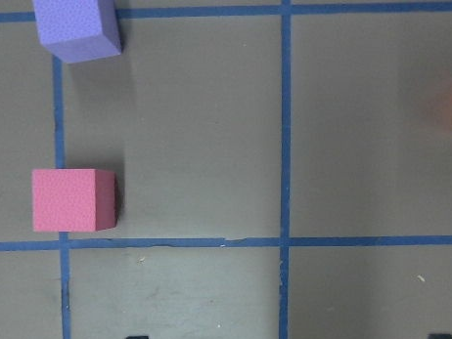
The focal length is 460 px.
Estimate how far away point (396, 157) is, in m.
0.48
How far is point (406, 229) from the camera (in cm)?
48.7
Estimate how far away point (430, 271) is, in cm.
49.1
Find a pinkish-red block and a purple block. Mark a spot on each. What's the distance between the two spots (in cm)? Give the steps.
Pinkish-red block: at (73, 200), depth ≈ 43.7 cm
Purple block: at (77, 26), depth ≈ 41.2 cm
Offset across the image ≈ 15.6 cm
Depth offset = 43.7 - 41.2 = 2.5 cm
Total distance = √(offset across the image² + depth offset²) = √(15.6² + 2.5²) = 15.8 cm
